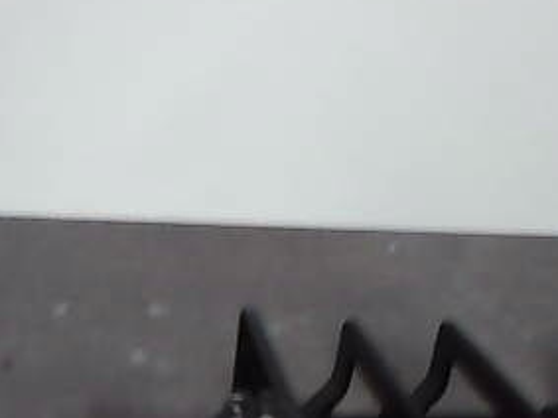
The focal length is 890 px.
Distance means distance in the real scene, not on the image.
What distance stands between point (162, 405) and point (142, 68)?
0.330 meters

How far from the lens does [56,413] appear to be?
18.16 inches

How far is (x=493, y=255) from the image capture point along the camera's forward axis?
0.789 m

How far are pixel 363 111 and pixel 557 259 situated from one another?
0.214 metres

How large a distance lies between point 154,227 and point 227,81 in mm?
138

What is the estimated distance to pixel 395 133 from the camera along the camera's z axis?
794 mm

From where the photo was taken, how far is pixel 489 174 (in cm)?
83.2

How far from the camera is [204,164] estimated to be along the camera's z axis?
2.504 feet

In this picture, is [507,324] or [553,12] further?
[553,12]

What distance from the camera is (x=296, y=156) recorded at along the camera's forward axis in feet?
2.561

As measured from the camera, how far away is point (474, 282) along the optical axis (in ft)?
2.343

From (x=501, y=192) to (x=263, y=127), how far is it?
242 millimetres

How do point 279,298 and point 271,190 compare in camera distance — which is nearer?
point 279,298

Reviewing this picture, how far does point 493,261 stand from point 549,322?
0.402 feet

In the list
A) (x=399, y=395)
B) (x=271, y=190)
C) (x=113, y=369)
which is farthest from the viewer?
(x=271, y=190)

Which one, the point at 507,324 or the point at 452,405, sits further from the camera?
the point at 507,324

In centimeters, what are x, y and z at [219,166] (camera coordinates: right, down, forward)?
(-5.1, -3.6, 76.7)

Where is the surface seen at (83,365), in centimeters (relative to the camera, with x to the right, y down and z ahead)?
(-11.3, 9.1, 51.2)

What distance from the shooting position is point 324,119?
0.773 m

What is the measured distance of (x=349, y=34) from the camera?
748 millimetres

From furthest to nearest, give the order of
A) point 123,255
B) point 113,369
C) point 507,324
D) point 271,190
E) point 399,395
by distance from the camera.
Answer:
point 271,190 → point 123,255 → point 507,324 → point 113,369 → point 399,395

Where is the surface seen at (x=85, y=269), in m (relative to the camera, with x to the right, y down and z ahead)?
(-0.142, 0.044, 0.650)

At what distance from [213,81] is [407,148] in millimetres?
187
